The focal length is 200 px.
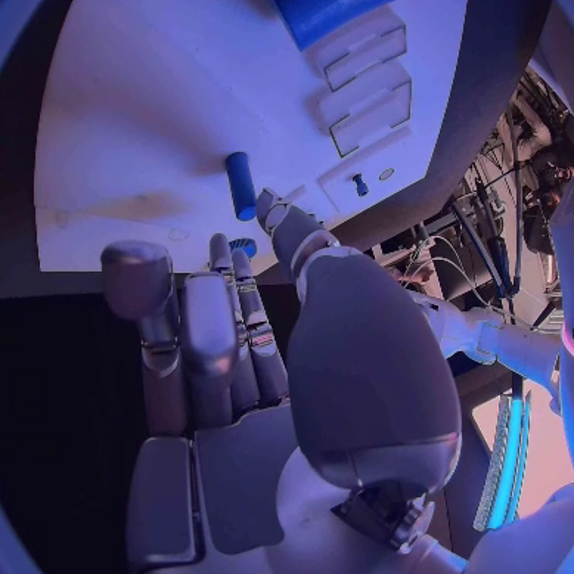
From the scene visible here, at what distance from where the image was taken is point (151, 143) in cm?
10.0

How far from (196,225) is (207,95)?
12.9 cm

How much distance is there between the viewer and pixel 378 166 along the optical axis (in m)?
0.21

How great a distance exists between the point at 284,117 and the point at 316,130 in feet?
0.11

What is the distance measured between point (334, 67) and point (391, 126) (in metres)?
0.08

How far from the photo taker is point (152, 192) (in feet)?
0.44

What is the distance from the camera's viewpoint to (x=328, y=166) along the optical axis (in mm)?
193

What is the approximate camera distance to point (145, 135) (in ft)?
0.30

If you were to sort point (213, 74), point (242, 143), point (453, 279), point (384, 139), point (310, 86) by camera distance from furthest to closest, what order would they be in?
point (453, 279)
point (384, 139)
point (242, 143)
point (310, 86)
point (213, 74)

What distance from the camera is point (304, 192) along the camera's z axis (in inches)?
8.72

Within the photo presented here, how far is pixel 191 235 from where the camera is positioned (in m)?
0.22

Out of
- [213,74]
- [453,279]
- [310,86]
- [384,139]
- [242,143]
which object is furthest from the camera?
[453,279]

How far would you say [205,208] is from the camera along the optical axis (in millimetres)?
186

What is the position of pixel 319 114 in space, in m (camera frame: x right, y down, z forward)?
(0.024, -0.108, 0.132)

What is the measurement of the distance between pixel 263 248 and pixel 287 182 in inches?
6.06

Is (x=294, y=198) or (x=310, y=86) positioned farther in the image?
(x=294, y=198)

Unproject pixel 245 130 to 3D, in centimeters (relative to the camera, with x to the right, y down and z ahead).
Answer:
(-3.0, -9.0, 12.5)

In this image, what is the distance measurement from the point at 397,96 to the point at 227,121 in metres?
0.12

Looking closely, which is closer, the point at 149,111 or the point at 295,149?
the point at 149,111

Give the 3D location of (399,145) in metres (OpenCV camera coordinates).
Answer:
(0.126, -0.129, 0.182)

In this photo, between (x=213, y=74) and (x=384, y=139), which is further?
(x=384, y=139)

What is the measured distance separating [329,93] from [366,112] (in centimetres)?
3.0

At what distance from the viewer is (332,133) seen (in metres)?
0.13
